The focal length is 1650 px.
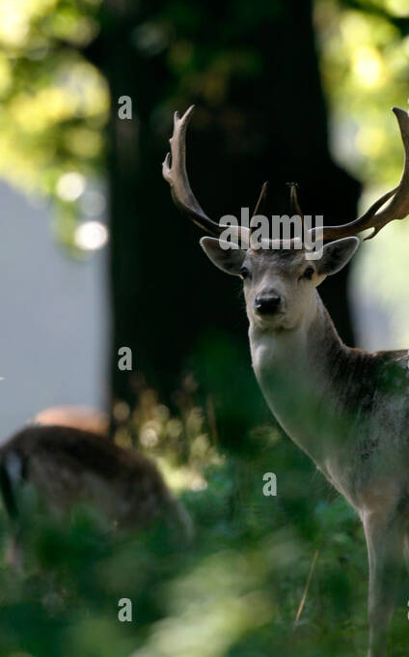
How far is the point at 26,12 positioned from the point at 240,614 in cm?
1559

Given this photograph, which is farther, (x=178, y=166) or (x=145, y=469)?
(x=145, y=469)

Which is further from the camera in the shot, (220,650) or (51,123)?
(51,123)

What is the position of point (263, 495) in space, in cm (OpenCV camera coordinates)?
(23, 65, 645)

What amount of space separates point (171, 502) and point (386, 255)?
5842 centimetres

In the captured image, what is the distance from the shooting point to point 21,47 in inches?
609

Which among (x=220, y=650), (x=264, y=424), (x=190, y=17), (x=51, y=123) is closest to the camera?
(x=220, y=650)

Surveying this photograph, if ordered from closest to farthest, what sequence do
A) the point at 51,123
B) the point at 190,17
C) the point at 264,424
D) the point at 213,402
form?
the point at 264,424, the point at 213,402, the point at 190,17, the point at 51,123

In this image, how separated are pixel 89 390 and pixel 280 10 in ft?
176

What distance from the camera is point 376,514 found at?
5.76 metres

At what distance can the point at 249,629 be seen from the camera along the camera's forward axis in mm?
3398

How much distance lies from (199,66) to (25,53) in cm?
424

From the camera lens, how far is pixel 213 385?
5.32 m

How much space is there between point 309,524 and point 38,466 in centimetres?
271

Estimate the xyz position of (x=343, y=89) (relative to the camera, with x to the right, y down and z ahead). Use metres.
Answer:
(1.76, -3.02, 20.77)

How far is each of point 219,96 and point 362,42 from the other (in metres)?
6.43

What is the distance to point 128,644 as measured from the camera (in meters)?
3.55

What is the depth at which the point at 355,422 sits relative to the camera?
6.01 meters

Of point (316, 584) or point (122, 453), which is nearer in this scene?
point (316, 584)

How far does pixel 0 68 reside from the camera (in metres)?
16.9

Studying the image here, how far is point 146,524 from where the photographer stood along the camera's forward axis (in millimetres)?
7334

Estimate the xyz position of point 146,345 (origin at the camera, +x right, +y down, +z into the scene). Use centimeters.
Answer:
(-43, 13, 1236)

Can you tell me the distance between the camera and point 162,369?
1216 centimetres
